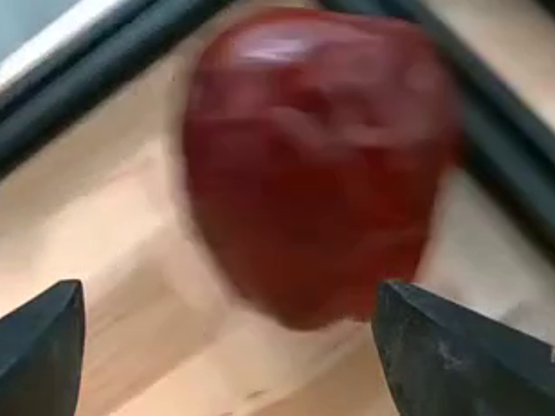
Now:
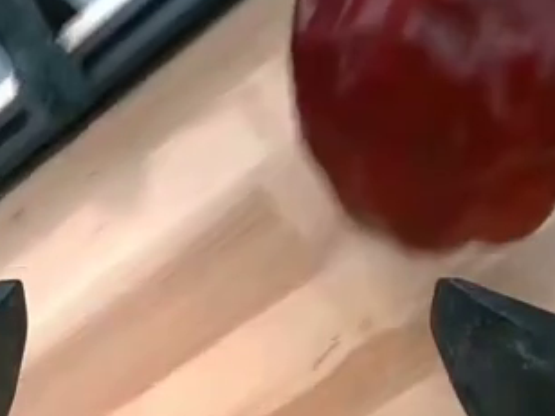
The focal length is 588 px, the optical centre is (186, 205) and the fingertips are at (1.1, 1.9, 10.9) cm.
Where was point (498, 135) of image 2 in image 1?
[361, 219]
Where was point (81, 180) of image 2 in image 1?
out of view
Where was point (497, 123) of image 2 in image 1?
[360, 207]
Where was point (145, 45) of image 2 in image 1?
[43, 115]
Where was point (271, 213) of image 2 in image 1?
[162, 285]
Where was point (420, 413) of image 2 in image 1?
out of view
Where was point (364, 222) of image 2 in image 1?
[248, 297]
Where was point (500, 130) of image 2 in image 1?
[363, 214]
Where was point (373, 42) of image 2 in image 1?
[253, 127]
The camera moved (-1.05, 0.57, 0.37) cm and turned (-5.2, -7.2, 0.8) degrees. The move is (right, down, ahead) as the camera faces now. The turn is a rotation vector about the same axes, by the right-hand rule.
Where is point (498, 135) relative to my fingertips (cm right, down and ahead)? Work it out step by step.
Same point in image 1: (361, 219)
Lens distortion: small
Corrected for the turn = (361, 219) rotated by (5.2, 7.2, -0.8) degrees = (445, 162)
Parallax in x = 445 - 498 = -53 px
Pixels from centre = 445 - 186 = 259 px
Depth = (focal length × move right - pixels from centre × move ahead) / parallax = (588 × (-1.05) - 259 × 0.37) / (-53) = (-617.4 - 95.83) / (-53) = -713.23 / (-53) = 13.5 cm
Right of the camera = (x - centre x) × depth / focal length = (498 - 186) × 13.5 / 588 = 7.2 cm
Down from the camera = (y - centre y) × depth / focal length = (135 - 205) × 13.5 / 588 = -1.6 cm
From the fingertips = (right, down, depth) - fingertips = (7.2, -1.6, 13.5) - (1.1, 1.9, 10.9) = (6.1, -3.5, 2.6) cm
Between the fingers? no
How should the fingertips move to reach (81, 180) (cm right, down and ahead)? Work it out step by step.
Same point in image 1: out of view, so can't triangulate
Estimated depth ≈ 23.1 cm
Right of the camera = (x - centre x) × depth / focal length = (81 - 186) × 23.1 / 588 = -4.1 cm
Down from the camera = (y - centre y) × depth / focal length = (180 - 205) × 23.1 / 588 = -1.0 cm
From the fingertips = (right, down, depth) - fingertips = (-4.1, -1.0, 23.1) - (1.1, 1.9, 10.9) = (-5.2, -2.9, 12.2) cm
Between the fingers? no
